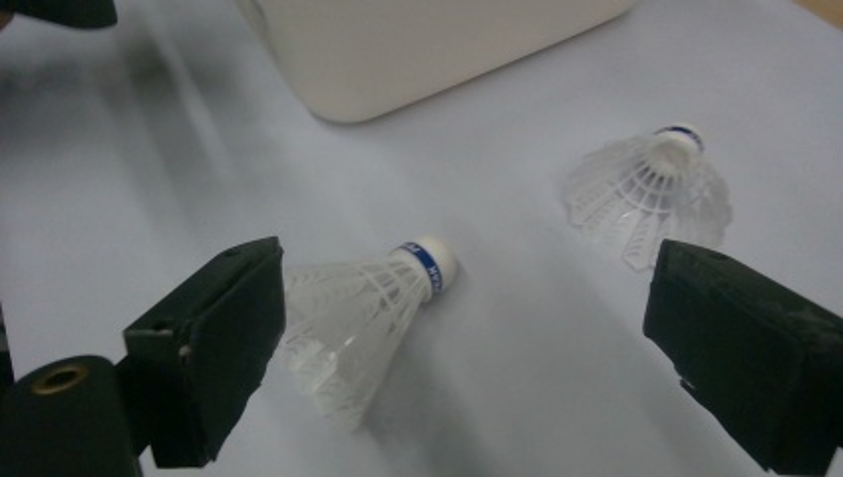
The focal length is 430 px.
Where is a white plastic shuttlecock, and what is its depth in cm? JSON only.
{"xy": [354, 301], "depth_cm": 14.4}
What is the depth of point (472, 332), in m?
0.188
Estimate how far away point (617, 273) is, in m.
0.203
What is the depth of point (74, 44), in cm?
26.9
